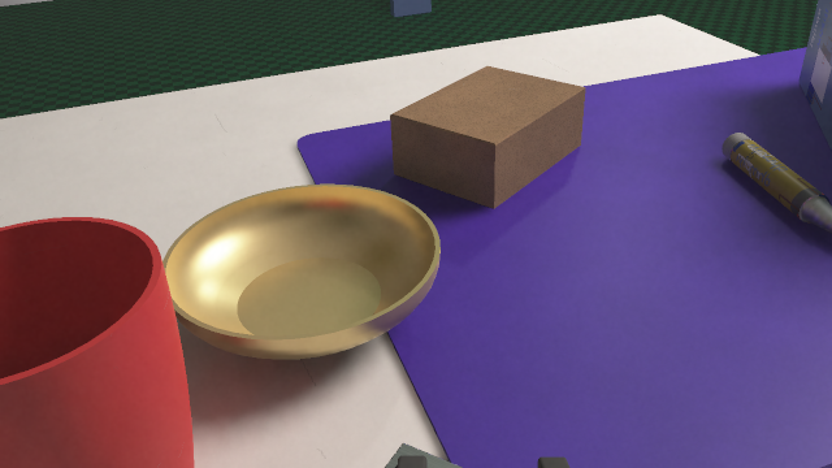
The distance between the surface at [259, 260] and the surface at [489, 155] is 0.13 m.
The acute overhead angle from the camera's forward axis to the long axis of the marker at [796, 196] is 8 degrees.
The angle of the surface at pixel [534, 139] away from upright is 0 degrees.
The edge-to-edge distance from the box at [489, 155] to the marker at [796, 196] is 0.08 m.
